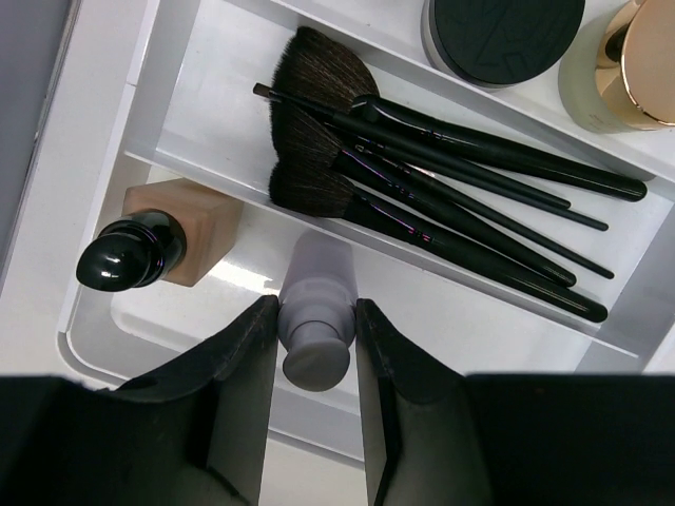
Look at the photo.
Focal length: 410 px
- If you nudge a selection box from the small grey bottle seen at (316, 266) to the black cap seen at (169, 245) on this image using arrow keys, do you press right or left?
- Left
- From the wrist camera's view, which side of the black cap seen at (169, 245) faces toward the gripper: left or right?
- Right
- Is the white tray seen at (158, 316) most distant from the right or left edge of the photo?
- Right
